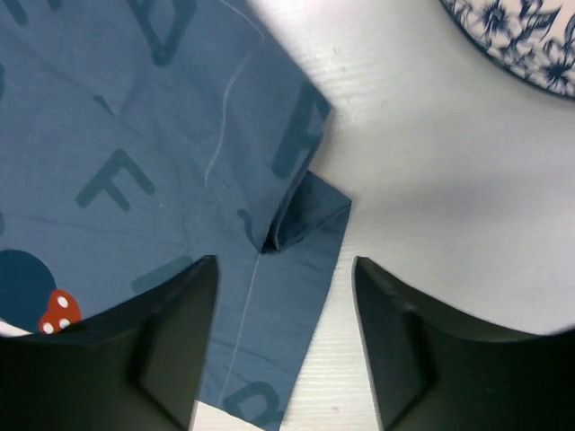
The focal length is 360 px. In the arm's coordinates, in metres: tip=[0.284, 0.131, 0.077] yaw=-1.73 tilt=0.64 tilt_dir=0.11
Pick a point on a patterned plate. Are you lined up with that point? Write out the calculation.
Patterned plate: at (526, 35)
Where the gripper would land if lowered vertically: (309, 219)
Gap right in the picture ~ 0.106 m
Gap up in the picture ~ 0.097 m
Picture right, in the arm's axes = (cos(yaw), sin(yaw)) = (cos(-1.73), sin(-1.73)) = (-0.159, -0.987)
Picture up, in the arm's axes = (-sin(yaw), cos(yaw)) = (0.987, -0.159)
Move = gap right * picture right + gap up * picture up = 0.106 * (-0.159, -0.987) + 0.097 * (0.987, -0.159) = (0.079, -0.120) m
Goal = tip + move = (0.284, 0.131) + (0.079, -0.120) = (0.363, 0.011) m
Length of the move = sqrt(0.079**2 + (-0.120)**2) = 0.144 m
Lined up (within 0.02 m)? 0.144 >= 0.02, so no
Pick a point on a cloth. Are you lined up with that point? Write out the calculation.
Cloth: at (163, 125)
Where the gripper would land if lowered vertically: (309, 219)
Gap right in the picture ~ -0.093 m
Gap up in the picture ~ 0.057 m
Picture right, in the arm's axes = (cos(yaw), sin(yaw)) = (cos(-1.73), sin(-1.73)) = (-0.159, -0.987)
Picture up, in the arm's axes = (-sin(yaw), cos(yaw)) = (0.987, -0.159)
Move = gap right * picture right + gap up * picture up = -0.093 * (-0.159, -0.987) + 0.057 * (0.987, -0.159) = (0.071, 0.083) m
Goal = tip + move = (0.284, 0.131) + (0.071, 0.083) = (0.355, 0.214) m
Length of the move = sqrt(0.071**2 + 0.083**2) = 0.109 m
Lined up (within 0.02 m)? 0.109 >= 0.02, so no
